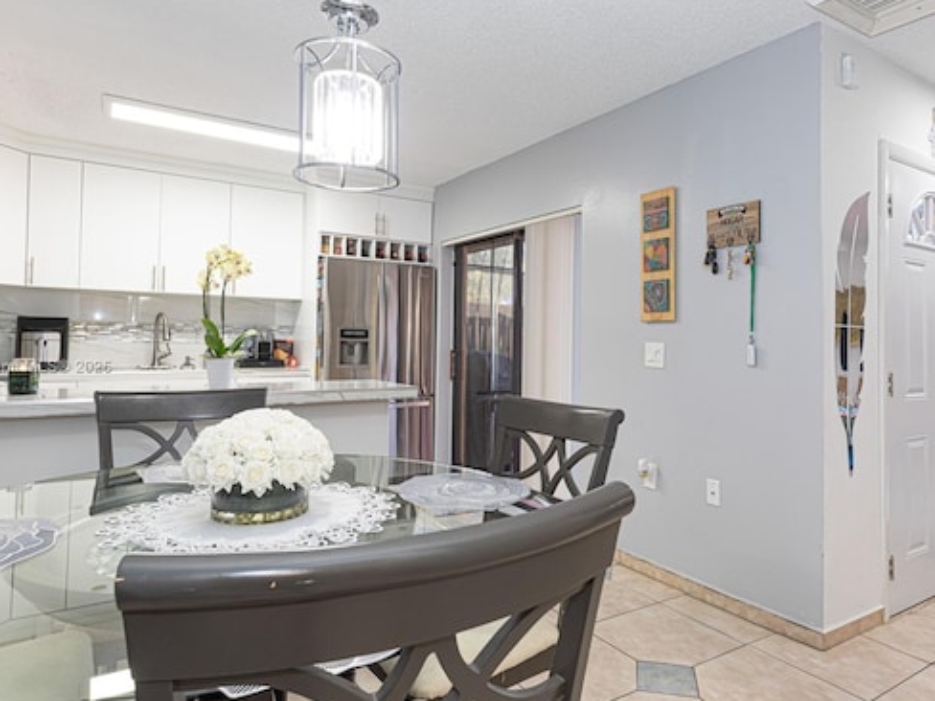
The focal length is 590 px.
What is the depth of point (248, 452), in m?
1.154
